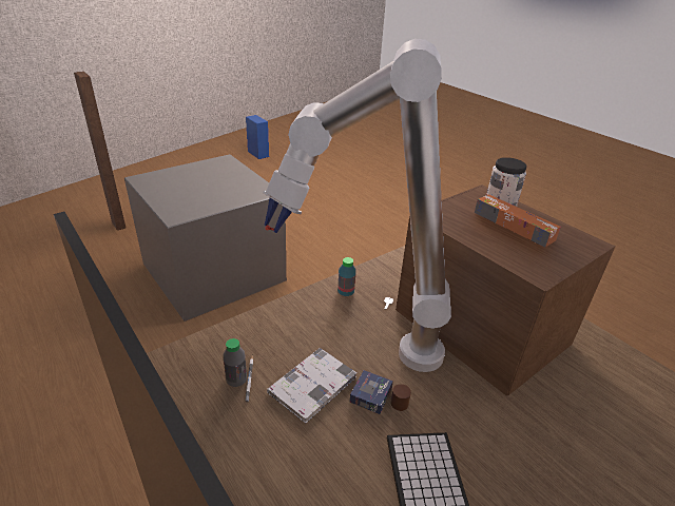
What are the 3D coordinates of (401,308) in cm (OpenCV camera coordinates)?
(18.0, 15.6, 134.5)

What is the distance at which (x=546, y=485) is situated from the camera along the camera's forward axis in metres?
0.949

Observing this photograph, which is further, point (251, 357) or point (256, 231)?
point (256, 231)

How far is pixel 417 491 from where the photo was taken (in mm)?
909

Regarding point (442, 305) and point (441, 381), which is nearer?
point (442, 305)

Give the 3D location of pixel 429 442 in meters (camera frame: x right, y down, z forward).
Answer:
(0.193, 0.395, 0.999)

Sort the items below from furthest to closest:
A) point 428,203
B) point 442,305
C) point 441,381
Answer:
point 441,381 > point 442,305 > point 428,203

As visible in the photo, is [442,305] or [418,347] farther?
[418,347]

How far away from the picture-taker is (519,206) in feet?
4.104

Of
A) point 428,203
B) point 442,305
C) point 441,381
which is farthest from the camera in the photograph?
point 441,381

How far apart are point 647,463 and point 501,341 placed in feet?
1.231

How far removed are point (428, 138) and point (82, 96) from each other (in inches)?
92.03

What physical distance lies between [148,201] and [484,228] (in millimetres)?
1638

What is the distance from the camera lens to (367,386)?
3.610ft

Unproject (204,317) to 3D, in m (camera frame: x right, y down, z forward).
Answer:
(-0.660, 0.321, 2.373)

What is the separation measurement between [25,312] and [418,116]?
2301mm

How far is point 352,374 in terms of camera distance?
1.143m

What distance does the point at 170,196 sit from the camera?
89.34 inches

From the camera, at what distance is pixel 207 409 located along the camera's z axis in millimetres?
1063

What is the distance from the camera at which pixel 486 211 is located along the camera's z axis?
1177 millimetres

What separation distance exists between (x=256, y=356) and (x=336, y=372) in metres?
0.209

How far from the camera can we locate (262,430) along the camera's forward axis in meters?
1.024

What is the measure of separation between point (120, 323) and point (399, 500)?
60.3 cm
